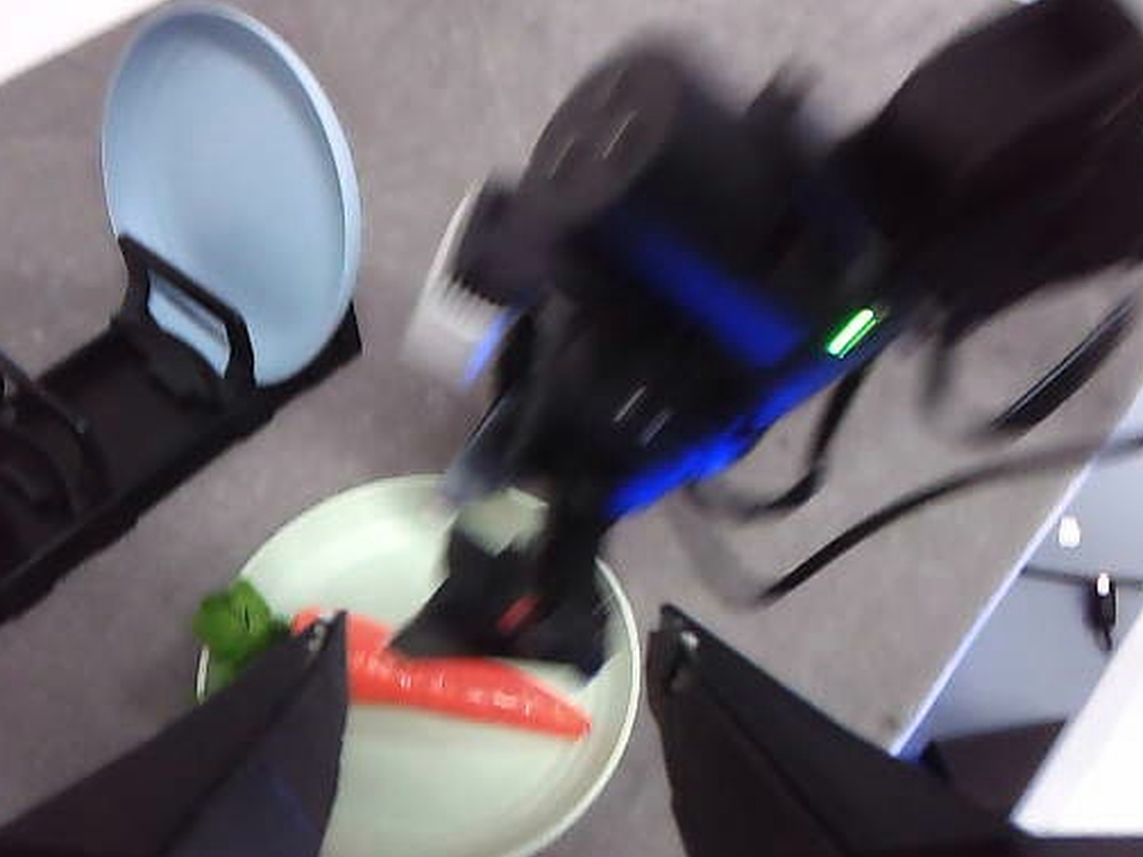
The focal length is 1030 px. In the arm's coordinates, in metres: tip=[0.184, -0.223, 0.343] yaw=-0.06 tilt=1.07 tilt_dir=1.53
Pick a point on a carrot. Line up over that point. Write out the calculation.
Carrot: at (490, 692)
Spot straight below the gripper: below the image
Gap right in the image ≈ -0.017 m
Gap up in the image ≈ 0.150 m
Image right, in the arm's axes = (cos(yaw), sin(yaw)) = (cos(-0.06), sin(-0.06)) = (0.998, -0.060)
Image up, in the arm's axes = (-sin(yaw), cos(yaw)) = (0.060, 0.998)
Move = gap right * image right + gap up * image up = -0.017 * (0.998, -0.060) + 0.150 * (0.060, 0.998) = (-0.008, 0.151) m
Goal = tip + move = (0.184, -0.223) + (-0.008, 0.151) = (0.176, -0.072) m
Distance to move = sqrt((-0.008)^2 + 0.151^2) = 0.151 m
Lined up already (within 0.02 m)? 0.151 >= 0.02, so no
